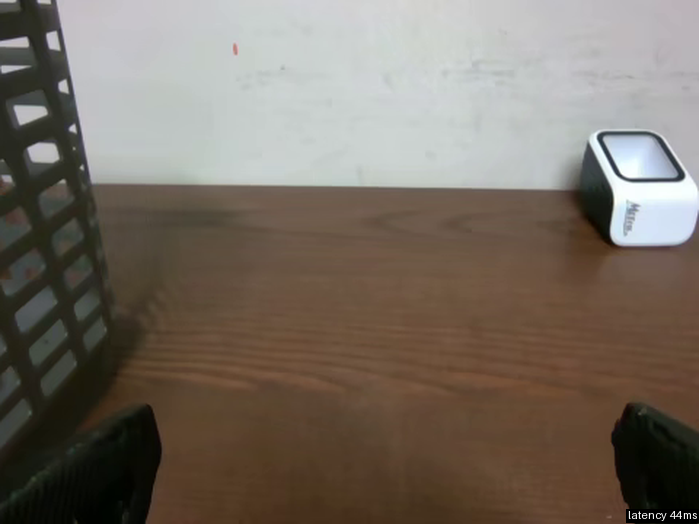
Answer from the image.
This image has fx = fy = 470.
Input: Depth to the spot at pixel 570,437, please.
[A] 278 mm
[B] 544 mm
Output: [A] 278 mm
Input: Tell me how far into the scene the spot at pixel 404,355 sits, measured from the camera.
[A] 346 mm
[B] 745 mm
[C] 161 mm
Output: [A] 346 mm
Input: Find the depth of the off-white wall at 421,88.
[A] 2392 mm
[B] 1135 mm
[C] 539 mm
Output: [C] 539 mm
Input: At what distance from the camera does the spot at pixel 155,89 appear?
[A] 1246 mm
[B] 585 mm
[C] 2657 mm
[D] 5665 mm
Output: [B] 585 mm
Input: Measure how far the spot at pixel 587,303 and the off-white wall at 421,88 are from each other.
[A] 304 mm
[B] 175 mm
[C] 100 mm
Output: [A] 304 mm
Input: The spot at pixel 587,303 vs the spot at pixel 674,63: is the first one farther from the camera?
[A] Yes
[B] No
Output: [B] No
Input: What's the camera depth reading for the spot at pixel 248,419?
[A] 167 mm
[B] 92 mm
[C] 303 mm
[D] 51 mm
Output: [C] 303 mm
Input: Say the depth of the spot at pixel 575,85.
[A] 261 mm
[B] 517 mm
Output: [B] 517 mm
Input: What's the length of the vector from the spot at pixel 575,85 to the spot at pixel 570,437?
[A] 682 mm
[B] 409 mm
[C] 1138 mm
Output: [B] 409 mm
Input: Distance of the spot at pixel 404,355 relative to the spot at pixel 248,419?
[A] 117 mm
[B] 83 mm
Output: [A] 117 mm
